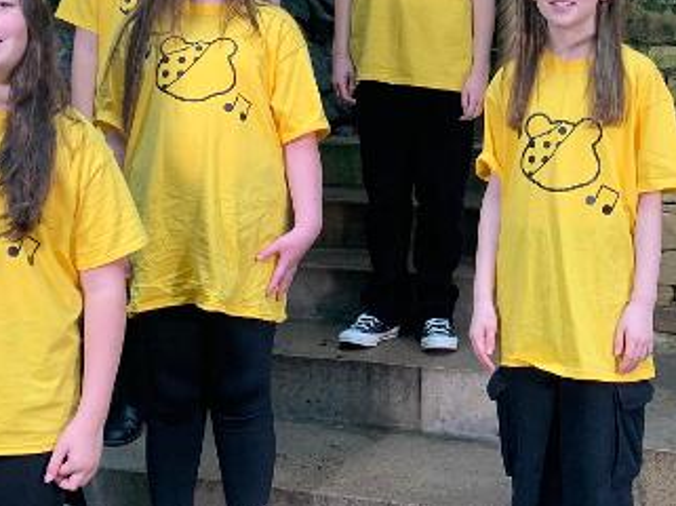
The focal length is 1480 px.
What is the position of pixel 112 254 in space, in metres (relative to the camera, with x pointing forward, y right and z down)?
(2.62, -0.38, 0.00)

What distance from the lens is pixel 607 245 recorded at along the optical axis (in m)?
2.74

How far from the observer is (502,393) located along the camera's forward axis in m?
2.91

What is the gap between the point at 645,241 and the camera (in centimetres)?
275

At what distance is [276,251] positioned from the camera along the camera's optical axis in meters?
3.08

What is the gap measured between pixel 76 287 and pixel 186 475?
71cm

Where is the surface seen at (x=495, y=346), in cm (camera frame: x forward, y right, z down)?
(287, 31, 18)

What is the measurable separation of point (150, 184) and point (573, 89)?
905 millimetres

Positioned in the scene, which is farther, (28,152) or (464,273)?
(464,273)

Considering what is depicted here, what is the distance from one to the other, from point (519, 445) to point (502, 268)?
1.14ft

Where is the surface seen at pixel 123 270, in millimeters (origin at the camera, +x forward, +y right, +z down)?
(2677, -373, 29)

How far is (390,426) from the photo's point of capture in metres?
4.00

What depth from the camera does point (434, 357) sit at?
4048 mm

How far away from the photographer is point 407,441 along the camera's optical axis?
389cm

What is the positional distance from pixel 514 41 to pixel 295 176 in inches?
21.9

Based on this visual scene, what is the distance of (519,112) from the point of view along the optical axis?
9.28ft

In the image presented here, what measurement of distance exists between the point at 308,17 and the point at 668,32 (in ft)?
6.59

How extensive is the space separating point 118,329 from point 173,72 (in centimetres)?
68

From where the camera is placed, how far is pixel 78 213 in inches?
104

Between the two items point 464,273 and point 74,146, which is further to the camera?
point 464,273
